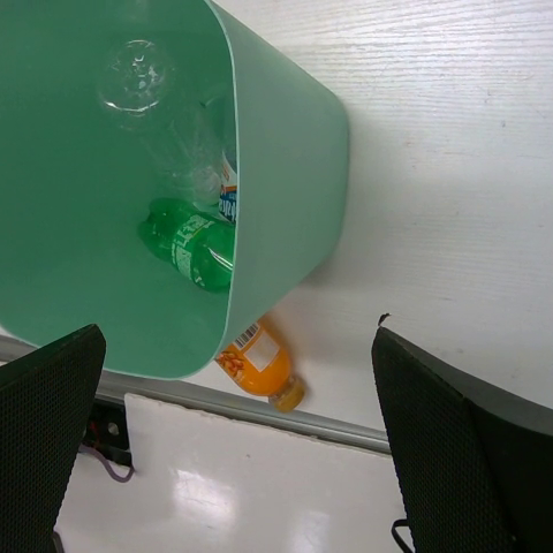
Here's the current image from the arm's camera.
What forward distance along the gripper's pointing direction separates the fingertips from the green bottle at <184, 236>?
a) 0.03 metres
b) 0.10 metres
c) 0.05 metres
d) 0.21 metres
d) 0.21 metres
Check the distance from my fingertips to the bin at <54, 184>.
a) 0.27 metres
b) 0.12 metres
a) 0.27 metres
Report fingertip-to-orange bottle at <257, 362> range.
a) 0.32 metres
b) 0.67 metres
a) 0.32 metres
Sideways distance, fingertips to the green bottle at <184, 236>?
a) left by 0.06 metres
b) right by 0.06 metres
a) left by 0.06 metres
